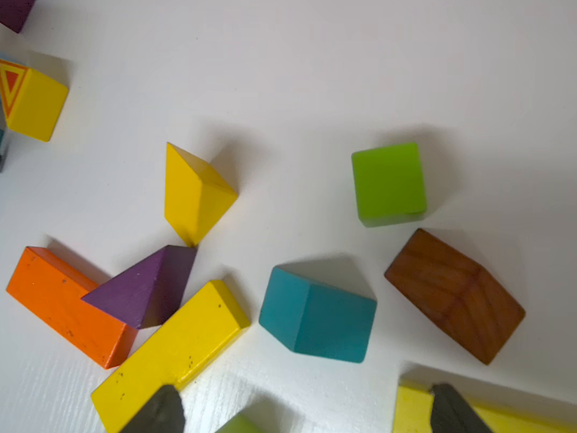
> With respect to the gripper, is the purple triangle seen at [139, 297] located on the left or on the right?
left
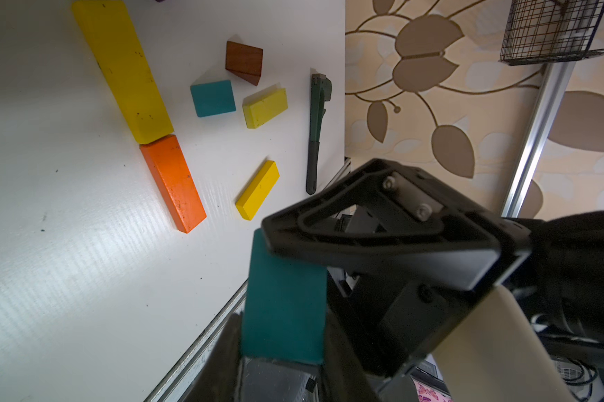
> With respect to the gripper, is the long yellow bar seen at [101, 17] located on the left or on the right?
left
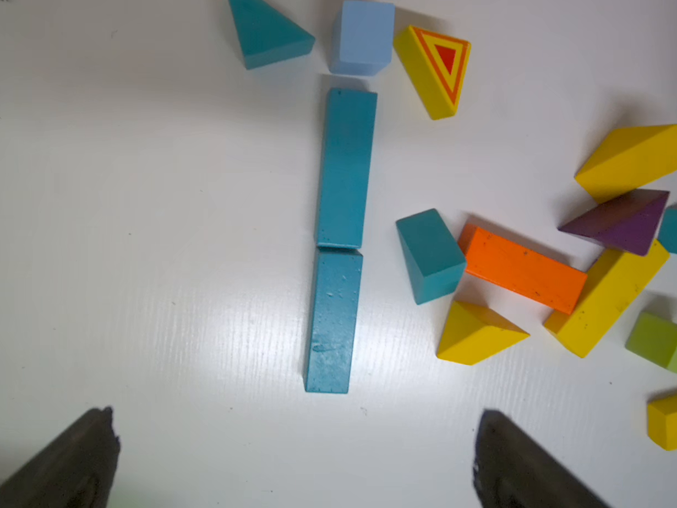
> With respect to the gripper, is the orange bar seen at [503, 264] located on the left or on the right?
right
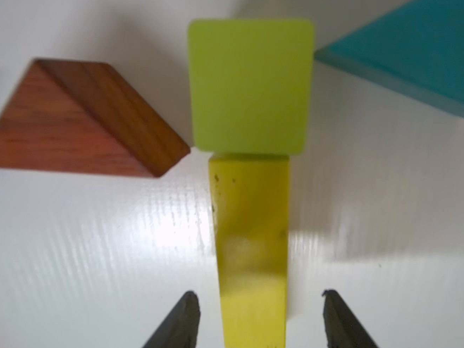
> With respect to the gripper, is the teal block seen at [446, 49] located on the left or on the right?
right
